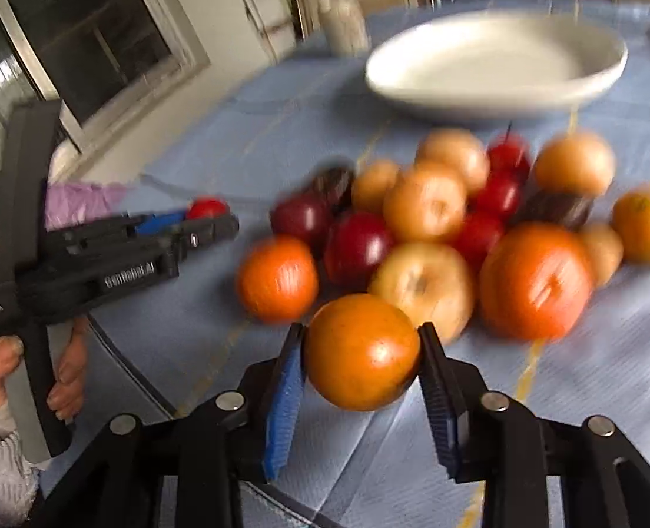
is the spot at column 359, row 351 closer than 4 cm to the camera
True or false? False.
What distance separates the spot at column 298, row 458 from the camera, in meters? I'd say 0.150 m.
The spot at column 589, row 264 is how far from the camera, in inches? Depth: 5.3 in.
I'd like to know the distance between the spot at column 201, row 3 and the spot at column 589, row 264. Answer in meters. 1.585 m or so.
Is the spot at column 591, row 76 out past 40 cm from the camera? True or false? False.
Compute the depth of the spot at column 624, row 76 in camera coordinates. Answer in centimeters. Close to 22.5 cm.
